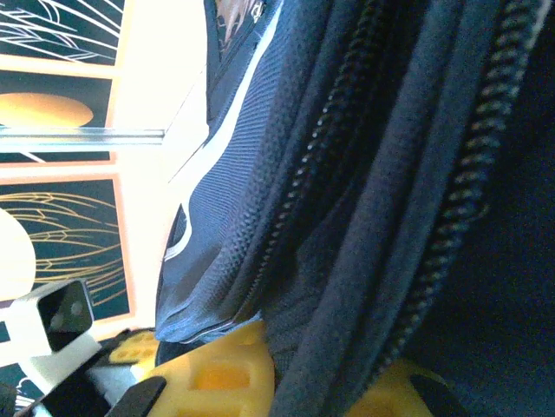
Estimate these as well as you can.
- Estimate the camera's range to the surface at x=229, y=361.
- approx. 70 millimetres
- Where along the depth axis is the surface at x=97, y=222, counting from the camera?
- approx. 758 millimetres
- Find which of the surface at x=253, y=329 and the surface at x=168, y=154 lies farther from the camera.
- the surface at x=168, y=154
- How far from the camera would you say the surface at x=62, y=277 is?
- approx. 708 millimetres
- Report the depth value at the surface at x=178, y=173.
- approx. 693 millimetres
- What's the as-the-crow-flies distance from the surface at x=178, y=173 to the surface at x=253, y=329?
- approx. 649 millimetres
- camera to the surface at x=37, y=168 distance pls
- approx. 722 millimetres
